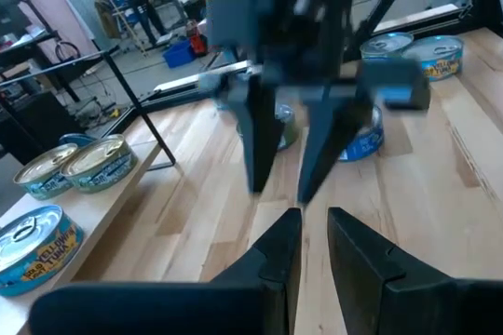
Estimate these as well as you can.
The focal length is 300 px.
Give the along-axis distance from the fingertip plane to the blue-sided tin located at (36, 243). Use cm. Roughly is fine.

13 centimeters

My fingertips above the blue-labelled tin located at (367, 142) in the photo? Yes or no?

no

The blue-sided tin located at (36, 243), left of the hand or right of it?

left

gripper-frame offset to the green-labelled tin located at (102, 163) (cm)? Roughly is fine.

24 centimeters left, 6 centimeters down, 25 centimeters forward

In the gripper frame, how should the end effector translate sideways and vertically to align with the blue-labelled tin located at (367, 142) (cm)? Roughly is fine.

8 centimeters right, 3 centimeters down

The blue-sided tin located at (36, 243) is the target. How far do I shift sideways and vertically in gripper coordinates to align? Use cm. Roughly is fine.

24 centimeters left, 10 centimeters down

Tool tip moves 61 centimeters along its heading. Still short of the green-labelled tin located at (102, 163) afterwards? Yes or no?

no

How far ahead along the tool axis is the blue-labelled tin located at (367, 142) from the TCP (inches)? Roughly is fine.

9 inches

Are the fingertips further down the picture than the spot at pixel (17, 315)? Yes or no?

no

